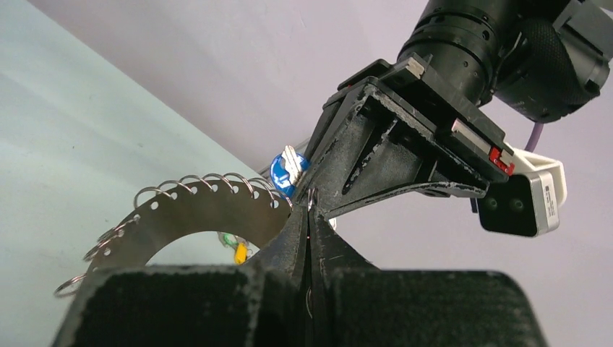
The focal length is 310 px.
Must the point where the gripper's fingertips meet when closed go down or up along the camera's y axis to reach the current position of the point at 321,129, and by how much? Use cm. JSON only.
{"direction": "up", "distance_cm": 4.4}

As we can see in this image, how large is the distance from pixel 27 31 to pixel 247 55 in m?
0.38

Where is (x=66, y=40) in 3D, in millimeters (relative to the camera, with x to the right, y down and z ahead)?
(-380, -210, 482)

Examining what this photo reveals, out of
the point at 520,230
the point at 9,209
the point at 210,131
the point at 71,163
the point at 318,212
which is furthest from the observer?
the point at 210,131

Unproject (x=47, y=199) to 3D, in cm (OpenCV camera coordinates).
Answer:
(-27.0, 2.6, 31.8)

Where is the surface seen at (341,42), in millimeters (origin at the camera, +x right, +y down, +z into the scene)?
(78, -320, 748)

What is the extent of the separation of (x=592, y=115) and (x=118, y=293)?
2.573ft

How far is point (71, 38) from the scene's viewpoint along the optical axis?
0.50 m

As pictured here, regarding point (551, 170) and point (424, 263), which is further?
point (424, 263)

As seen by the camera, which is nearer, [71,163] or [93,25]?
[71,163]

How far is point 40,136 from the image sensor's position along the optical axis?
350 millimetres

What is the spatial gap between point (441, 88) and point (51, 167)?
0.40 m

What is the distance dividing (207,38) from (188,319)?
2.336 feet

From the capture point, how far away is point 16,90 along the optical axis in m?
0.36

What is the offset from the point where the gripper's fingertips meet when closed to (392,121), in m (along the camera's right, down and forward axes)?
(0.044, -0.045, 0.012)

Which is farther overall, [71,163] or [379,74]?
[71,163]

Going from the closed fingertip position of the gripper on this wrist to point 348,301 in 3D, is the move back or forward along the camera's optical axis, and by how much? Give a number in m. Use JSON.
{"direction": "back", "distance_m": 0.116}

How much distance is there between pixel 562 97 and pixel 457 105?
0.10m

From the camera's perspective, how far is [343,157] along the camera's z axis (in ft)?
0.54

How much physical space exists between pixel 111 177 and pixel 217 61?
1.255 ft

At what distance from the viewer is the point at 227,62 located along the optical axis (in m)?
0.70

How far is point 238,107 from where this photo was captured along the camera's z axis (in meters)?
0.79

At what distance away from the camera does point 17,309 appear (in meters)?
0.25

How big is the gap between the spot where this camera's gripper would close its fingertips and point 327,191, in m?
0.02

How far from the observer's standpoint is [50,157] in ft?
1.14

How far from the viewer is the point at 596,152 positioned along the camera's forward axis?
1.894ft

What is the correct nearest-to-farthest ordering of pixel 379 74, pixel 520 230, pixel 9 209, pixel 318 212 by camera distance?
pixel 318 212 < pixel 379 74 < pixel 520 230 < pixel 9 209
